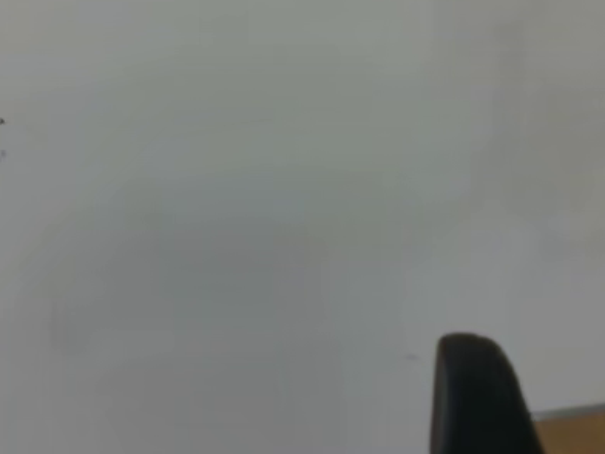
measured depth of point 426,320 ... 48 cm
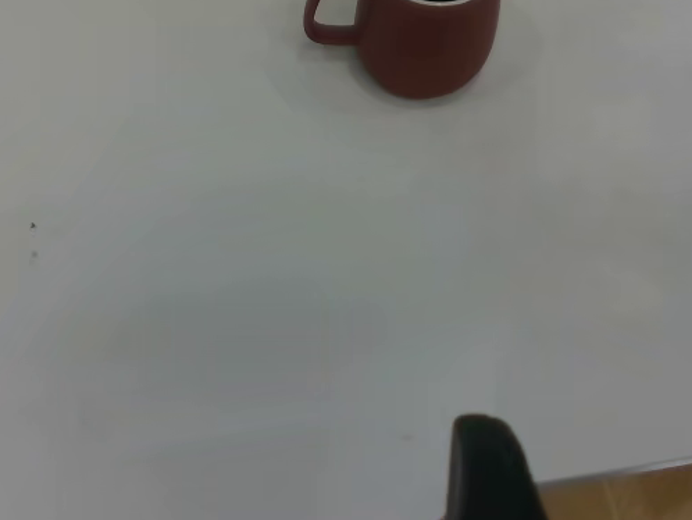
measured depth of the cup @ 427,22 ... 50 cm
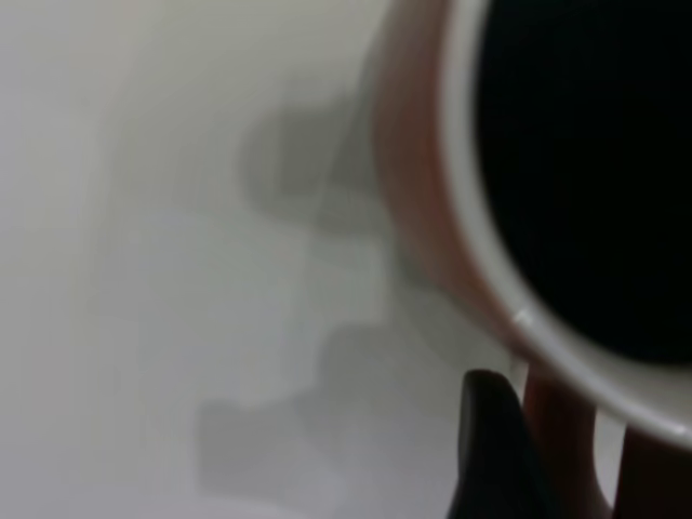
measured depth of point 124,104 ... 16 cm
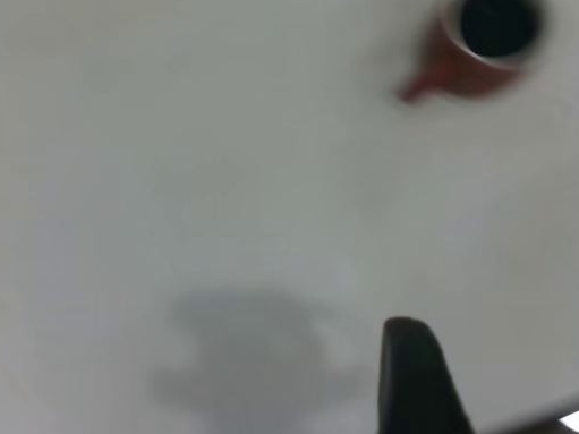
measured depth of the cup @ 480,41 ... 53 cm
